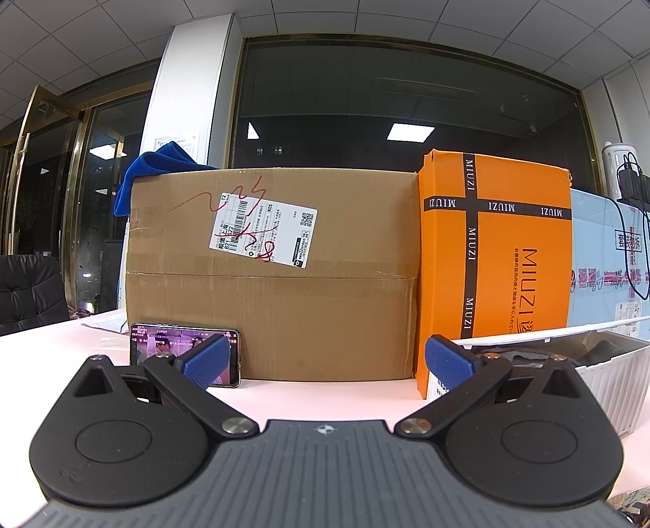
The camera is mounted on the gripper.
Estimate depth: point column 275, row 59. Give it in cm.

I'd say 211.7cm.

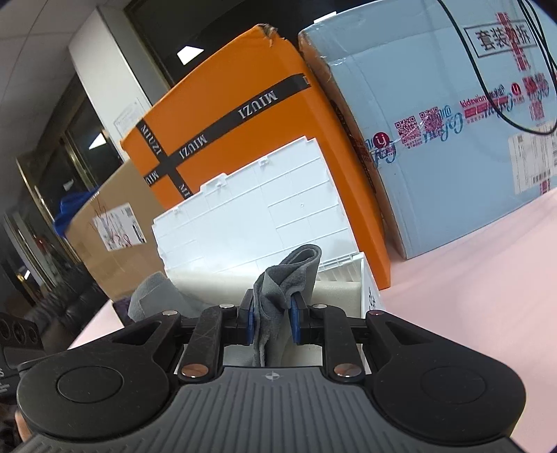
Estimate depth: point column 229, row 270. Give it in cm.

I'd say 24.7cm.

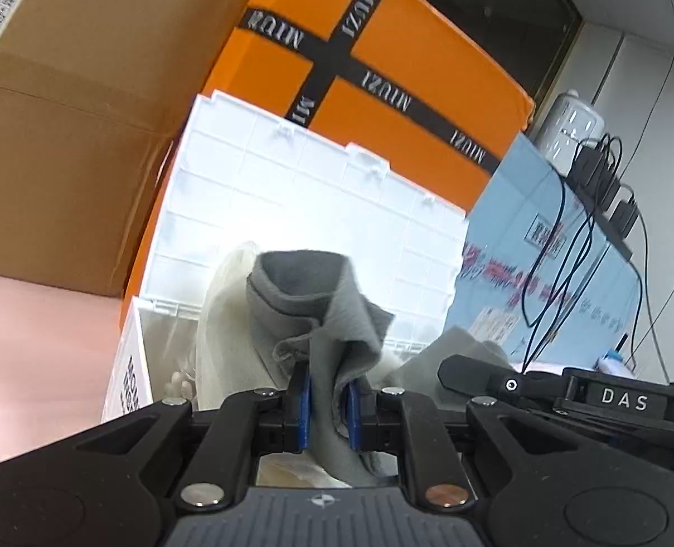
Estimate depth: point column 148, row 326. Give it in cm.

I'd say 17.5cm.

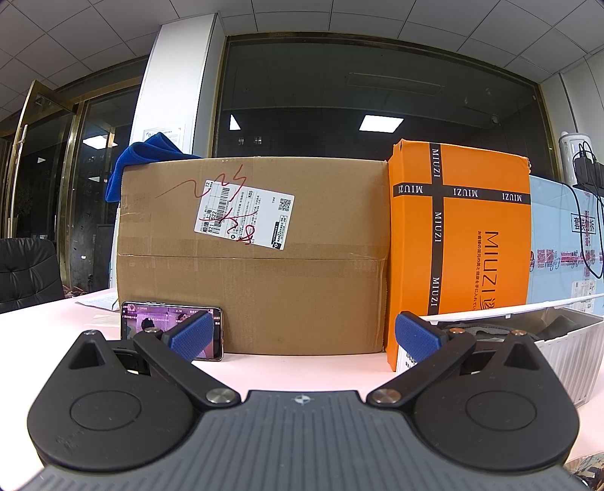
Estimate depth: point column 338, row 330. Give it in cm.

I'd say 39.3cm.

